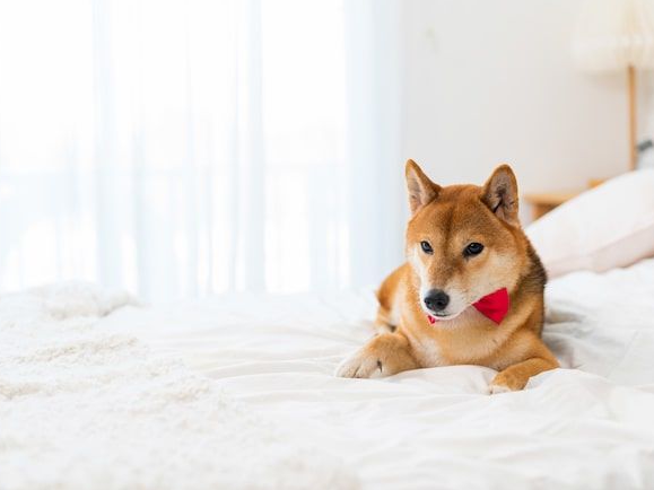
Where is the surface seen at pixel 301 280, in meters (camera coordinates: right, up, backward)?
(-0.11, -0.15, -3.50)

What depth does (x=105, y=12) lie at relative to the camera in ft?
10.0

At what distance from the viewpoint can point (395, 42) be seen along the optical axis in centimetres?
342

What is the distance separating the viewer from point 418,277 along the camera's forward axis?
1558 millimetres

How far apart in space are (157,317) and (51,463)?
96 centimetres

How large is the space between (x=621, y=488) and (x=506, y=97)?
2.94 metres

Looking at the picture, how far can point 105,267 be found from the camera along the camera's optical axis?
124 inches

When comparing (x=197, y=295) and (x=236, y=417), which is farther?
(x=197, y=295)

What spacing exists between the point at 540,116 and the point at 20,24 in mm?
2307

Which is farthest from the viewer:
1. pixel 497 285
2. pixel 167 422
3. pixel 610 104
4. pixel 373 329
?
pixel 610 104

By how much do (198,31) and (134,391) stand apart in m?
2.25

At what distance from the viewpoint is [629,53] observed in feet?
11.2

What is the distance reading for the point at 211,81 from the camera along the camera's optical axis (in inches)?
127

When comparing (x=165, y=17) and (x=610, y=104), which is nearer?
(x=165, y=17)

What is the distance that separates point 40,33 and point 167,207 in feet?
2.66

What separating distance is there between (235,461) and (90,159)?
2388 millimetres

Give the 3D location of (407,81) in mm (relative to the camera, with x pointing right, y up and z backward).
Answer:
(358, 728, -3546)

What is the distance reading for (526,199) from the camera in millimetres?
3656

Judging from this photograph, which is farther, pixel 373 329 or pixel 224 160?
pixel 224 160

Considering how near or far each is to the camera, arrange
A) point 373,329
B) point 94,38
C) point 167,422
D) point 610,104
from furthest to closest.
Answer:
point 610,104, point 94,38, point 373,329, point 167,422

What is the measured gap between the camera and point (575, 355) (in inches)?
62.3

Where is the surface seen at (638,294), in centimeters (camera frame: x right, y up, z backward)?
(76, -12, -194)

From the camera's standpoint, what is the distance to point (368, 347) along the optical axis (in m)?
1.47
